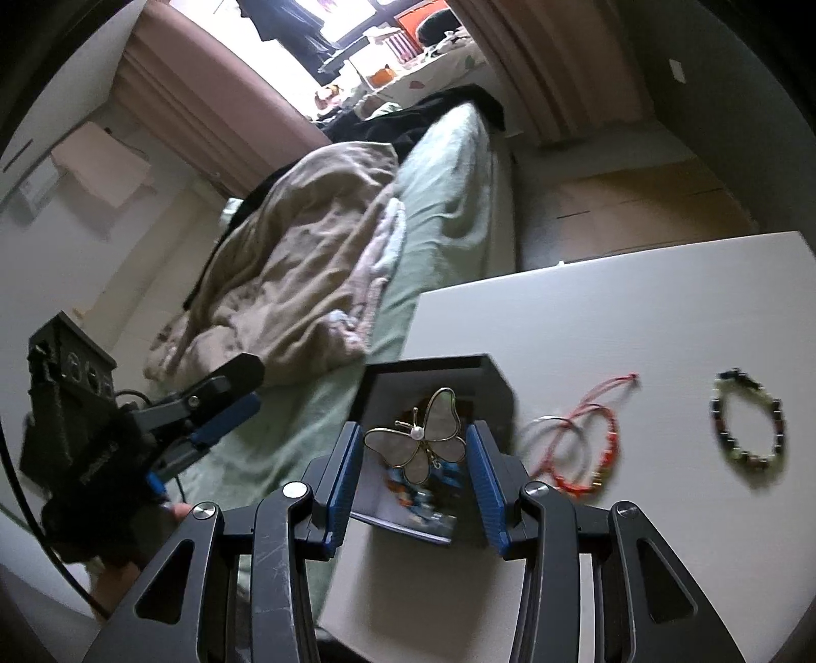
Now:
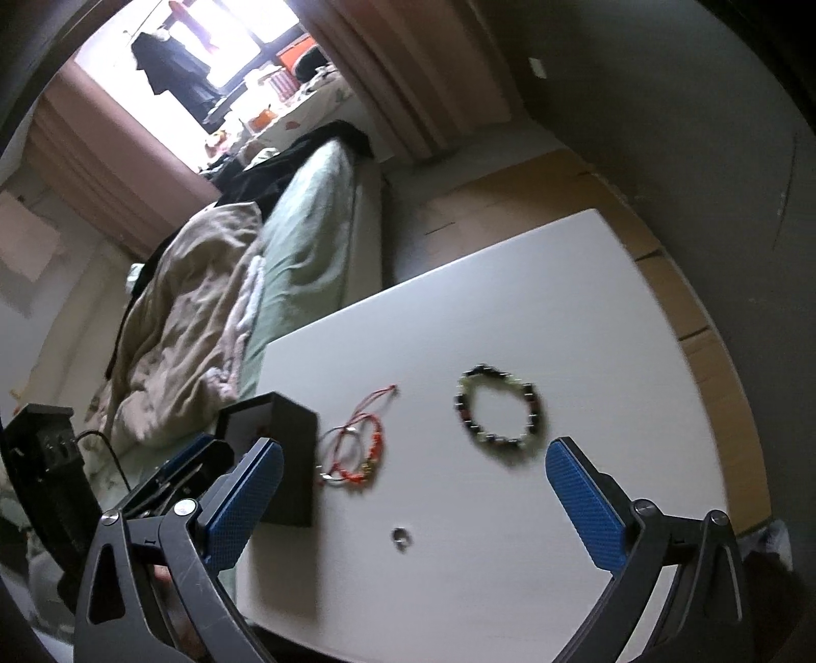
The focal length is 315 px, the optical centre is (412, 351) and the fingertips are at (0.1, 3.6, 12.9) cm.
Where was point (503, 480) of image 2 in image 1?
[747, 503]
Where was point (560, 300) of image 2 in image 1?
[789, 316]
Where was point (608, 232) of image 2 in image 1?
[812, 259]
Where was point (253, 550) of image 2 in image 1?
[370, 556]
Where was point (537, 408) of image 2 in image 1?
[782, 428]
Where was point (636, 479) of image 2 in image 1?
out of view
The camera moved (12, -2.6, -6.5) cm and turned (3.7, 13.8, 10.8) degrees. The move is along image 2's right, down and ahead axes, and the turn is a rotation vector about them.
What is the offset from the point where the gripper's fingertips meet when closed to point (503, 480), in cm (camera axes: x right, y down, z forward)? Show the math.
Match in image 1: (747, 503)
Lens distortion: too large to triangulate
Depth ≈ 18.5 cm
Right of the camera ≈ 5.9 cm
Down from the camera ≈ 8.3 cm
Offset = (right, down, depth) - fingertips = (5.9, 8.3, 18.5) - (0.1, 3.6, 12.9) = (5.8, 4.7, 5.6) cm
Between the fingers? no
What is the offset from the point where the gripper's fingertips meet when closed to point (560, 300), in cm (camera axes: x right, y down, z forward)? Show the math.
Match in image 1: (789, 316)
Lens distortion: too large to triangulate
Depth ≈ 22.1 cm
Right of the camera ≈ 11.4 cm
Down from the camera ≈ -3.9 cm
Offset = (right, down, depth) - fingertips = (11.4, -3.9, 22.1) - (0.1, 3.6, 12.9) = (11.3, -7.5, 9.2) cm
Between the fingers? no
